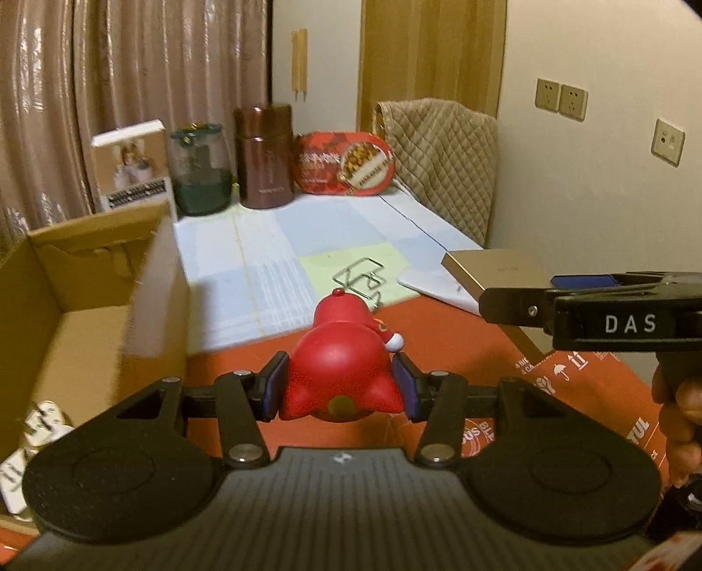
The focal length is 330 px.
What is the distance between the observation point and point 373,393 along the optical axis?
12.1 centimetres

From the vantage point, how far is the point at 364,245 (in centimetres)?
50.2

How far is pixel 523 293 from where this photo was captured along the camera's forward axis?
0.14 meters

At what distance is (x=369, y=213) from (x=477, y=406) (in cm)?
52.9

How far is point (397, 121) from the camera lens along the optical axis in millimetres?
684

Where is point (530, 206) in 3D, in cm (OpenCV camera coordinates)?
(57.3, -22.1, 86.3)

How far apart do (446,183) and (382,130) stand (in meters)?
0.24

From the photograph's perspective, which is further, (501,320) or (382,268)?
(382,268)

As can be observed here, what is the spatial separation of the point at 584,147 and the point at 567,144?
55 millimetres

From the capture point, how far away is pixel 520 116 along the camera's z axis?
2.614ft

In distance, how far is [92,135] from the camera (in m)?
0.95

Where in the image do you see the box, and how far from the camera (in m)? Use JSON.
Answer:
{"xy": [88, 308], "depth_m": 0.342}

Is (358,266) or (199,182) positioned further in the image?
(199,182)

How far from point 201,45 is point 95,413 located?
1.40 metres

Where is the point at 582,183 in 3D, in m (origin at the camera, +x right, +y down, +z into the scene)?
(0.649, -0.258, 0.681)

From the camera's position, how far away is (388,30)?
23.50 inches

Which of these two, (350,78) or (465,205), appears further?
(465,205)

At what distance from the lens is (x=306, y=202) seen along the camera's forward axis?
623 millimetres
